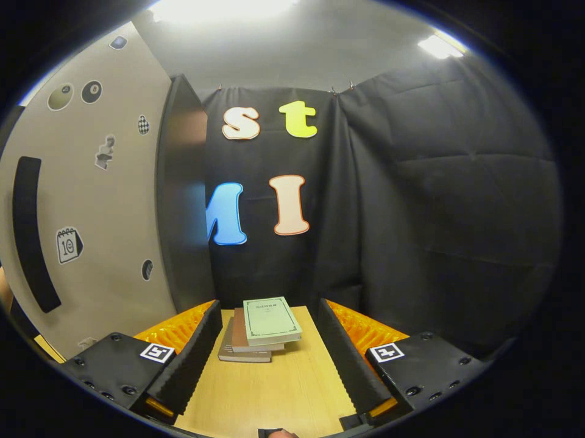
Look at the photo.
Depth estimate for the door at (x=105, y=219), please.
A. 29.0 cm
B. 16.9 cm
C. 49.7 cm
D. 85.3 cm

B

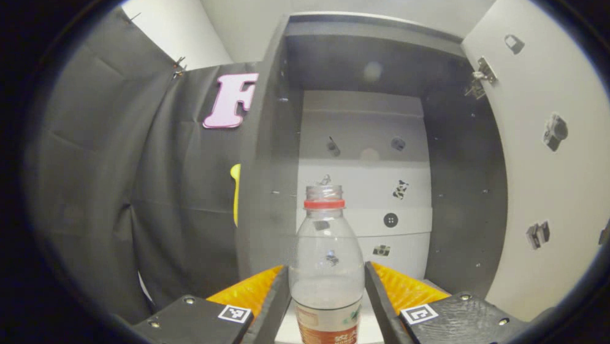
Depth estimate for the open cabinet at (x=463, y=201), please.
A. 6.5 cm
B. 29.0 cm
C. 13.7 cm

B

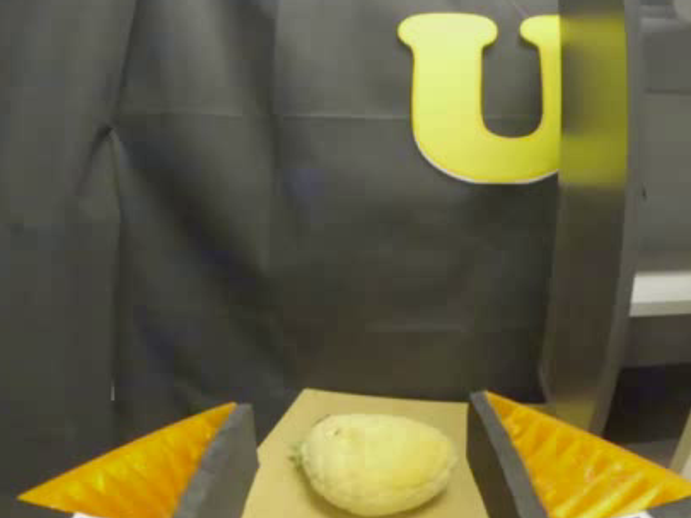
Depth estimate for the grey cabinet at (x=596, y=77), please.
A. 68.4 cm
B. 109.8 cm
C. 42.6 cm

C

